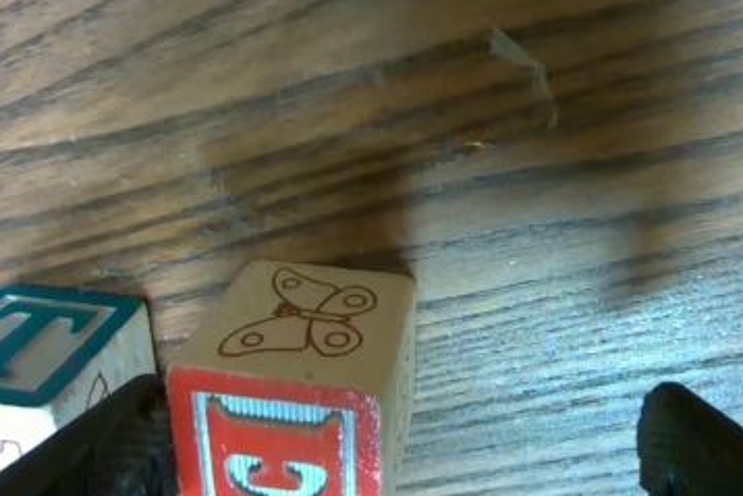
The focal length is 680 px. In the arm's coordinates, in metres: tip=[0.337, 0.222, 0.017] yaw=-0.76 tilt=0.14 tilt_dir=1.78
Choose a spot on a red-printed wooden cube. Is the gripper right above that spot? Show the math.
Red-printed wooden cube: pixel (279, 430)
Spot straight below the gripper: (426, 391)
Offset right in the image ≈ -0.017 m
Offset up in the image ≈ 0.003 m
Image right, in the arm's axes = (cos(yaw), sin(yaw)) = (cos(-0.76), sin(-0.76)) = (0.725, -0.689)
Image up, in the arm's axes = (-sin(yaw), cos(yaw)) = (0.689, 0.725)
Move = offset right × image right + offset up × image up = -0.017 × (0.725, -0.689) + 0.003 × (0.689, 0.725) = (-0.010, 0.014) m
Goal = tip + move = (0.337, 0.222) + (-0.010, 0.014) = (0.327, 0.236) m
Distance to move = √((-0.010)² + 0.014²) = 0.017 m
Lined up (within 0.02 m)? 0.017 < 0.02, so yes
